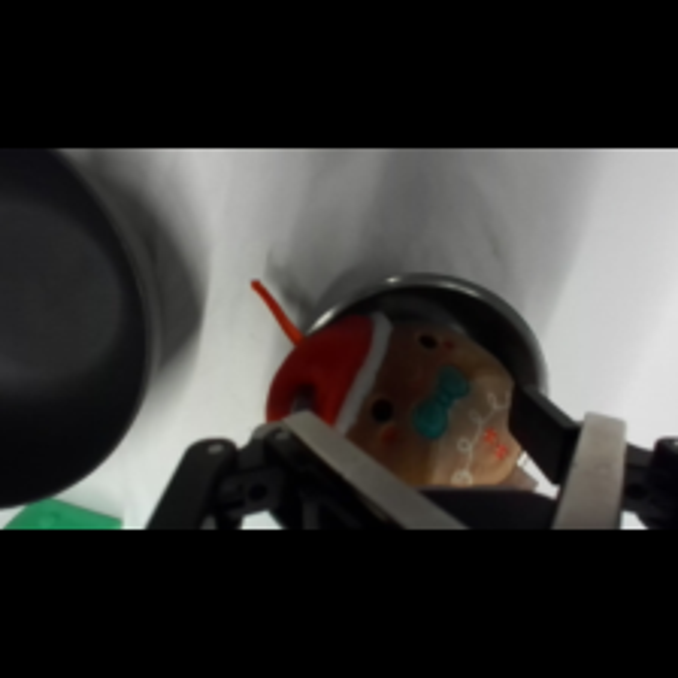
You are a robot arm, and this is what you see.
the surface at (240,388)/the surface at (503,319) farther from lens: surface at (240,388)
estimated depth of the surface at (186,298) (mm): 201
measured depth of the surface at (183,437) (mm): 222
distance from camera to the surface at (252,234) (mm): 194
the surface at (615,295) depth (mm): 213
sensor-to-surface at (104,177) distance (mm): 184
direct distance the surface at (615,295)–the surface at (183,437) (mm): 269
